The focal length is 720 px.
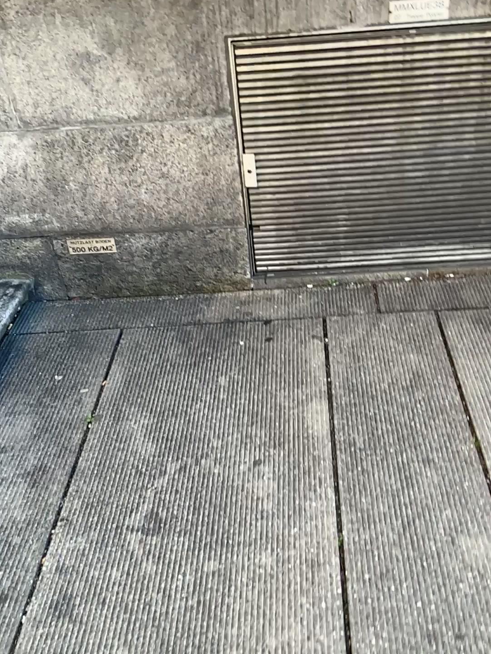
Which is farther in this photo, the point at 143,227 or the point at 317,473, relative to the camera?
the point at 143,227

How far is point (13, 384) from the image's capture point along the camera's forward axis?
8.07ft

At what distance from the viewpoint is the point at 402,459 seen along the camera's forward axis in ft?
6.54

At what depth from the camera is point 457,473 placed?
193 cm

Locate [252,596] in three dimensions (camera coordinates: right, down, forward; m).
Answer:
(0.02, 0.63, 1.68)

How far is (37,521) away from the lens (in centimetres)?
194

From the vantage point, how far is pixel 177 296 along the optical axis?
2.83 meters

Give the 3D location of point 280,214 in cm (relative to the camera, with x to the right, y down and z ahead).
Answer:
(13, -41, 263)

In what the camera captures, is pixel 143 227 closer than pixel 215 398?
No

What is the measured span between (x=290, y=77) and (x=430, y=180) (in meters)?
0.61

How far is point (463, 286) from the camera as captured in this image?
2668 mm

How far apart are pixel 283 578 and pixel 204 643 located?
24cm

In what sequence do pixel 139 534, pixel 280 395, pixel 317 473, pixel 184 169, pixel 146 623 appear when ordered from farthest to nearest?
pixel 184 169 → pixel 280 395 → pixel 317 473 → pixel 139 534 → pixel 146 623

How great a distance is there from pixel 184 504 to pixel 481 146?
153 cm

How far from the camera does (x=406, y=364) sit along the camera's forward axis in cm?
235

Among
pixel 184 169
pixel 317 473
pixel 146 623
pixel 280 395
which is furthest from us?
pixel 184 169

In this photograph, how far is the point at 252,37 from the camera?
227cm

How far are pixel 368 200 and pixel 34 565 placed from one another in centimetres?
161

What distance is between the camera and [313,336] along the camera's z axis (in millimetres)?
2539

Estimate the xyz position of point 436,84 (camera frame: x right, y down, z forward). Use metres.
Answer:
(0.62, -0.79, 2.32)

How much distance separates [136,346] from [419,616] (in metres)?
1.39

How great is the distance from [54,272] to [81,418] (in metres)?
0.77
